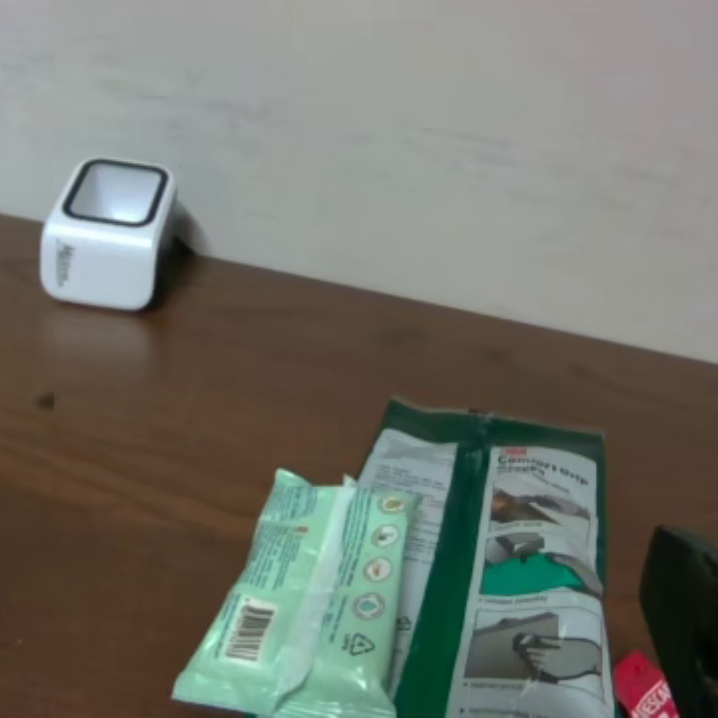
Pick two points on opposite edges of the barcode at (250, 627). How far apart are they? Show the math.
Actual span: about 2.3 cm
Opposite edges: (239, 659), (259, 603)
Span in pixels = sqrt((259 - 239)^2 + (659 - 603)^2) = 59 px
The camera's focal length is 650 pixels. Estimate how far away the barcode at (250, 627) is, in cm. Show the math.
Distance = focal length * actual span / span in pixels = 650 * 2.3 / 59 = 25.3 cm
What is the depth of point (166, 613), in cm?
28.6
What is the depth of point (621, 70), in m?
0.499
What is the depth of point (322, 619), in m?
0.258
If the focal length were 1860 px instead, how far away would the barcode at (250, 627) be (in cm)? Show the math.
Distance = focal length * actual span / span in pixels = 1860 * 2.3 / 59 = 72.5 cm
